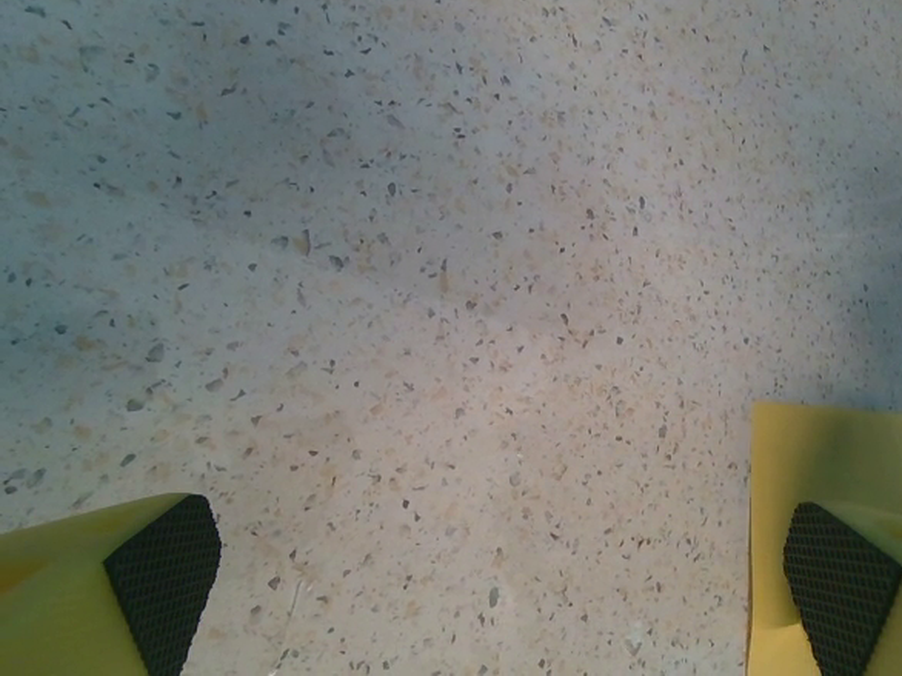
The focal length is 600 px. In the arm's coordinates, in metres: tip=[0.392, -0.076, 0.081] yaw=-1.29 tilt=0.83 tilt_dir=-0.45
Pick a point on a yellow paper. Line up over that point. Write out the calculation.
Yellow paper: pixel (873, 459)
Where the gripper would land: (337, 466)
Offset right in the picture ≈ 0.280 m
Offset up in the picture ≈ -0.020 m
Picture right, in the arm's axes = (cos(yaw), sin(yaw)) = (cos(-1.29), sin(-1.29)) = (0.277, -0.961)
Picture up, in the arm's axes = (-sin(yaw), cos(yaw)) = (0.961, 0.277)
Move = offset right × picture right + offset up × picture up = 0.280 × (0.277, -0.961) + (-0.020) × (0.961, 0.277) = (0.058, -0.275) m
New position = tip + move = (0.392, -0.076) + (0.058, -0.275) = (0.450, -0.351) m
Distance to move = √(0.058² + (-0.275)²) = 0.281 m
Lined up before the move (within 0.02 m)? 0.281 ≥ 0.02, so no
